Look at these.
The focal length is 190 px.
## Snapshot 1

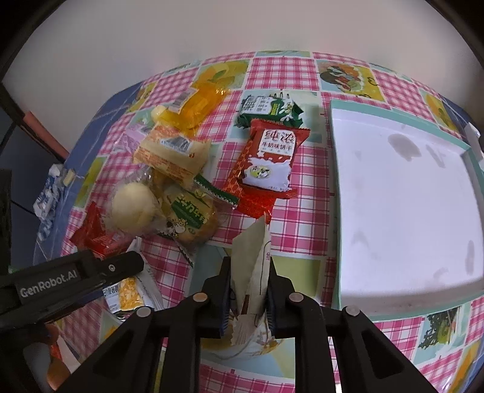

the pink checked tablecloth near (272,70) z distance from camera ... 26 centimetres
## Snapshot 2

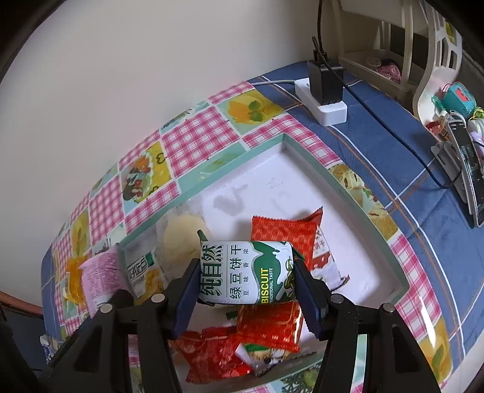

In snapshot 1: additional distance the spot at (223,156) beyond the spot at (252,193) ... 4 centimetres
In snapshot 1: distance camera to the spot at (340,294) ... 11 centimetres
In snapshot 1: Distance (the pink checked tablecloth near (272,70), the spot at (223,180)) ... 24 centimetres
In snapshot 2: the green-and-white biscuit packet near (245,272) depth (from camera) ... 10 centimetres
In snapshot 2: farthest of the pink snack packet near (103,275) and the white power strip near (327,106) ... the white power strip
